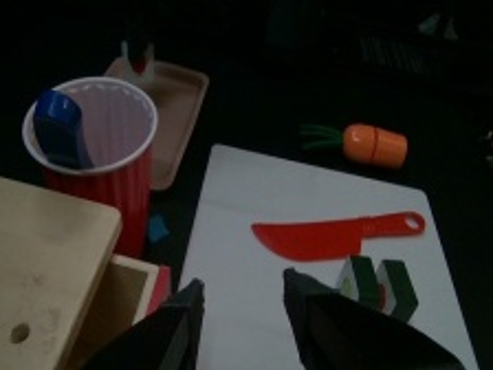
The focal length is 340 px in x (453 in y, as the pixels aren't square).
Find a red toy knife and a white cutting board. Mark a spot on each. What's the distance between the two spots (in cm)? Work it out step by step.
Red toy knife: pixel (333, 234), depth ≈ 35.7 cm
White cutting board: pixel (247, 205), depth ≈ 37.1 cm
Gap across the image ≈ 9.3 cm
Depth gap = 37.1 − 35.7 = 1.4 cm
Distance = √(gap across the image² + depth gap²) = √(9.3² + 1.4²) = 9.4 cm
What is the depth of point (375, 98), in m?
0.532
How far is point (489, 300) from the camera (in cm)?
33.6
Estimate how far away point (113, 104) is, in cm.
29.1
